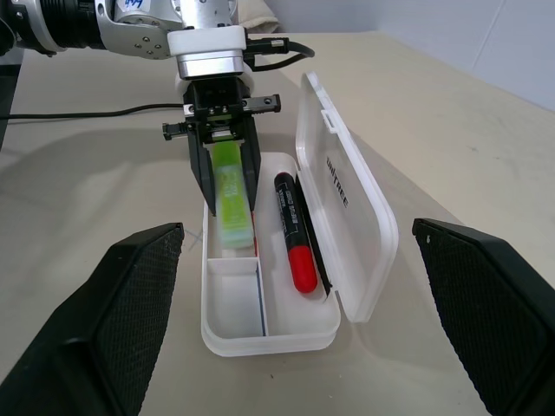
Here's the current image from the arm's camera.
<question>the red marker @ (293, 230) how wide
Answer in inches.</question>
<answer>0.6 in.</answer>
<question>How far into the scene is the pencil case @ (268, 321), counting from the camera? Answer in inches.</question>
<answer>8.5 in.</answer>
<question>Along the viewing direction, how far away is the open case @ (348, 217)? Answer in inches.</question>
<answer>8.1 in.</answer>
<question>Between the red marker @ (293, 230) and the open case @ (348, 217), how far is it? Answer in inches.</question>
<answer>2.3 in.</answer>
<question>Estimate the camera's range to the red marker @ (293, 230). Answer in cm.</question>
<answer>25.6 cm.</answer>
